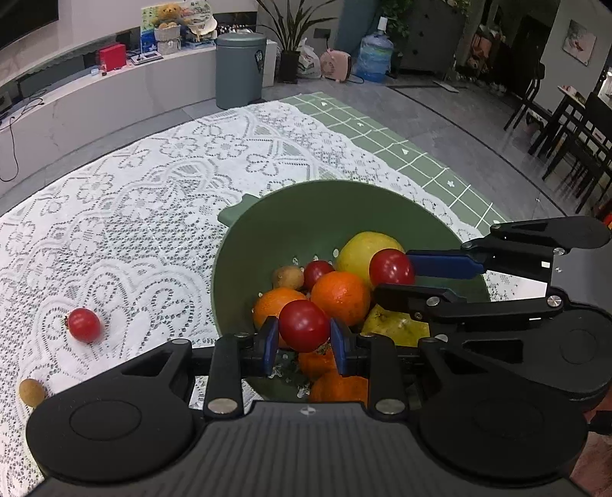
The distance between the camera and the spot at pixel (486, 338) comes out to 96 millimetres.
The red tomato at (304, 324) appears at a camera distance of 147 millimetres.
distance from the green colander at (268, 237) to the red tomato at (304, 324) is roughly 98 millimetres
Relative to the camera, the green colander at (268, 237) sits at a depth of 226 millimetres.
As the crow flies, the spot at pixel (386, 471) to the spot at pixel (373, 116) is 1731 millimetres.
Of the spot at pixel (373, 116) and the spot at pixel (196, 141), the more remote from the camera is the spot at pixel (373, 116).
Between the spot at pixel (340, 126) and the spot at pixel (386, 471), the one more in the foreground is the spot at pixel (386, 471).
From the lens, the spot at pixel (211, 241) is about 278 millimetres away.
